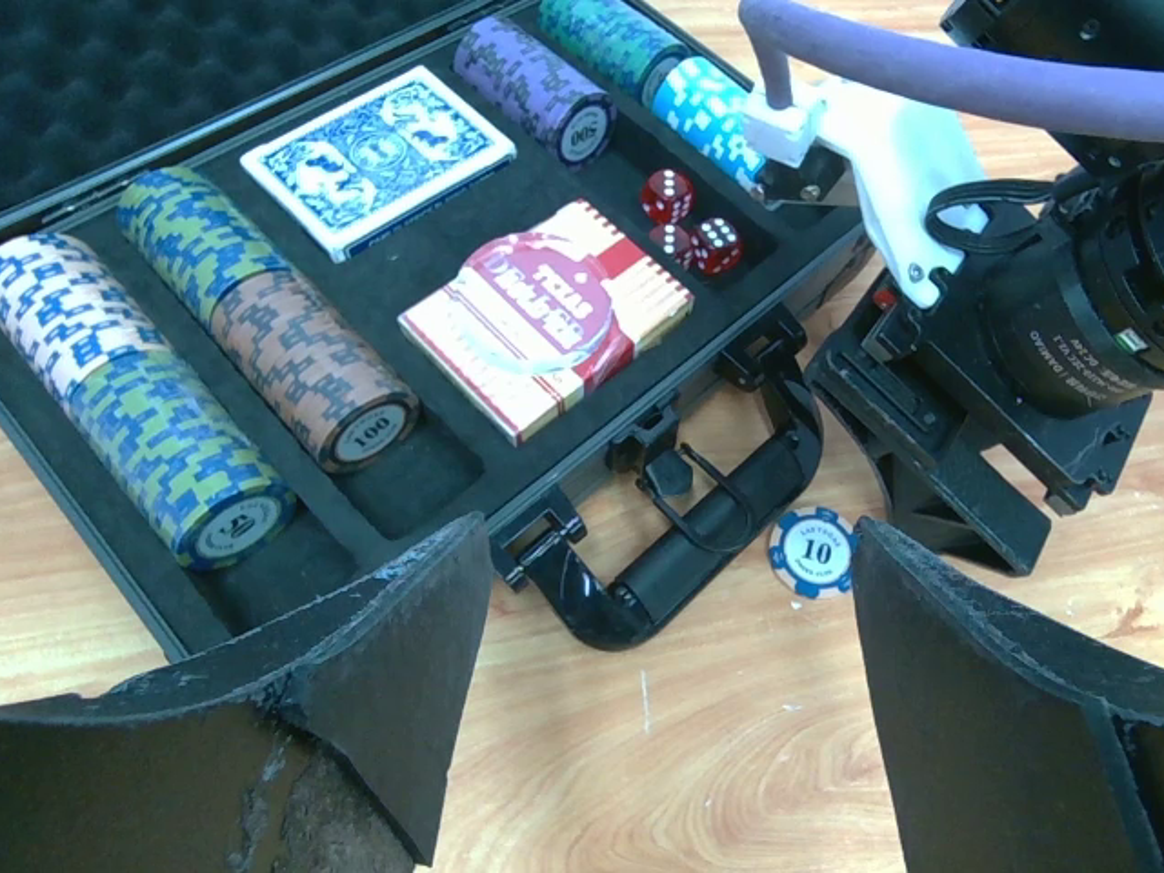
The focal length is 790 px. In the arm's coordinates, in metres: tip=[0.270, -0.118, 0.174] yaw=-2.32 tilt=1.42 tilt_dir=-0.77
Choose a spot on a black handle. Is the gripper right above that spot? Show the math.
Black handle: at (613, 613)
Spot straight below the gripper: (630, 708)
Gap right in the image ≈ -0.008 m
Gap up in the image ≈ 0.028 m
Image right, in the arm's axes = (cos(yaw), sin(yaw)) = (cos(-2.32), sin(-2.32)) = (-0.681, -0.732)
Image up, in the arm's axes = (-sin(yaw), cos(yaw)) = (0.732, -0.681)
Move = gap right × image right + gap up × image up = -0.008 × (-0.681, -0.732) + 0.028 × (0.732, -0.681) = (0.026, -0.013) m
New position = tip + move = (0.270, -0.118) + (0.026, -0.013) = (0.296, -0.131) m
Length of the move = √(0.026² + (-0.013)²) = 0.029 m
Lined up (within 0.02 m)? 0.029 ≥ 0.02, so no
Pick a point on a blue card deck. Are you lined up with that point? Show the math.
Blue card deck: at (377, 159)
Spot straight below the gripper: (630, 708)
Gap right in the image ≈ -0.114 m
Gap up in the image ≈ 0.201 m
Image right, in the arm's axes = (cos(yaw), sin(yaw)) = (cos(-2.32), sin(-2.32)) = (-0.681, -0.732)
Image up, in the arm's axes = (-sin(yaw), cos(yaw)) = (0.732, -0.681)
Move = gap right × image right + gap up × image up = -0.114 × (-0.681, -0.732) + 0.201 × (0.732, -0.681) = (0.225, -0.053) m
New position = tip + move = (0.270, -0.118) + (0.225, -0.053) = (0.495, -0.171) m
Length of the move = √(0.225² + (-0.053)²) = 0.231 m
Lined up (within 0.02 m)? 0.231 ≥ 0.02, so no
